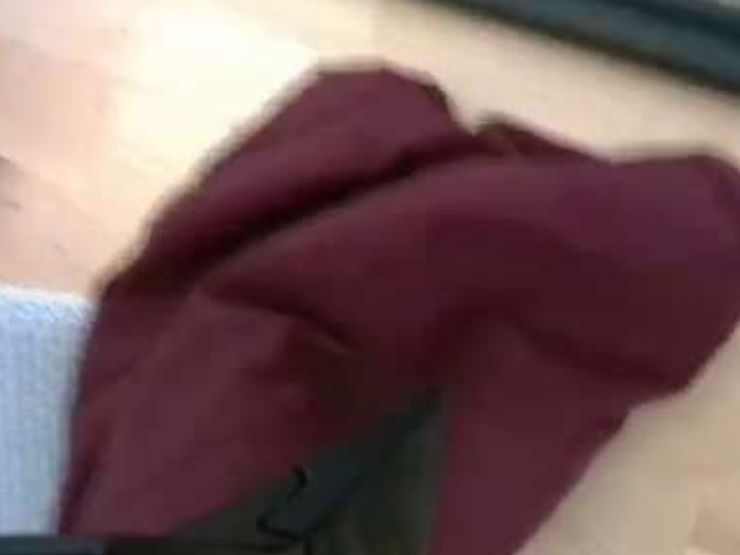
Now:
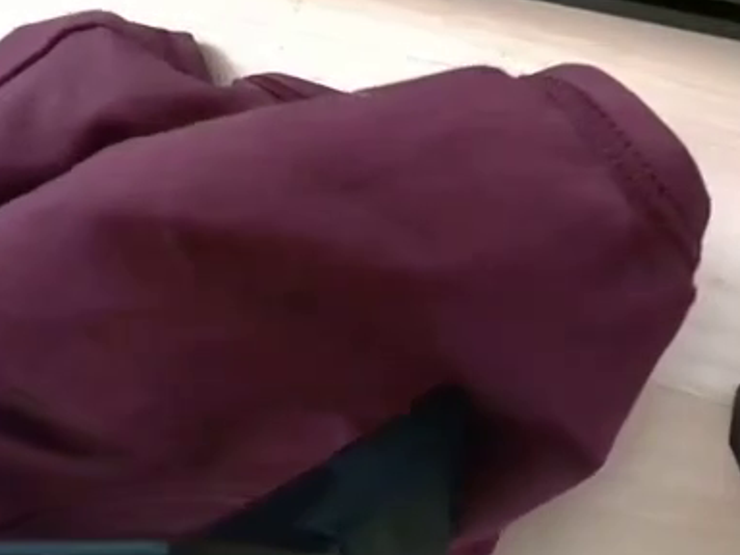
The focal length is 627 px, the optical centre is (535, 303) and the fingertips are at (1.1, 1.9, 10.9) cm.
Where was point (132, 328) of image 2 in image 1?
[430, 277]
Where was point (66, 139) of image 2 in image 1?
[386, 160]
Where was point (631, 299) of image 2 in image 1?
[722, 294]
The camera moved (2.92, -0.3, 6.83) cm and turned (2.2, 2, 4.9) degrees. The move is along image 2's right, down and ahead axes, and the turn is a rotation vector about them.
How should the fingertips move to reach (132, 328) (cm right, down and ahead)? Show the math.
Same point in image 1: (430, 277)
Lens distortion: small
Corrected for the turn = (430, 277) rotated by (-2.2, -2, -4.9) degrees = (407, 311)
Parallax in x = 407 − 132 = 275 px
Pixels from centre = 407 − 535 = -128 px
Depth = (focal length × move right − pixels from centre × move ahead) / parallax = (627 × 2.92 − (-128) × 6.83) / 275 = (1830.84 − (-874.24)) / 275 = 2705.08 / 275 = 9.8 cm
Right of the camera = (x − centre x) × depth / focal length = (132 − 535) × 9.8 / 627 = -6.3 cm
Down from the camera = (y − centre y) × depth / focal length = (328 − 303) × 9.8 / 627 = 0.4 cm
Offset = (right, down, depth) − fingertips = (-6.3, 0.4, 9.8) − (1.1, 1.9, 10.9) = (-7.4, -1.5, -1.1) cm
Would closing now pinch that exact spot? no
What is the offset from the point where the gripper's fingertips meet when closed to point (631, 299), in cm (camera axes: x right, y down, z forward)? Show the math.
Same point in image 1: (722, 294)
Lens distortion: small
Corrected for the turn = (722, 294) rotated by (-2.2, -2, -4.9) degrees = (698, 303)
Parallax in x = 698 − 631 = 67 px
Pixels from centre = 698 − 535 = 163 px
Depth = (focal length × move right − pixels from centre × move ahead) / parallax = (627 × 2.92 − 163 × 6.83) / 67 = (1830.84 − 1113.29) / 67 = 717.55 / 67 = 10.7 cm
Right of the camera = (x − centre x) × depth / focal length = (631 − 535) × 10.7 / 627 = 1.6 cm
Down from the camera = (y − centre y) × depth / focal length = (299 − 303) × 10.7 / 627 = -0.1 cm
Offset = (right, down, depth) − fingertips = (1.6, -0.1, 10.7) − (1.1, 1.9, 10.9) = (0.5, -2.0, -0.2) cm
Would closing now pinch that exact spot? no
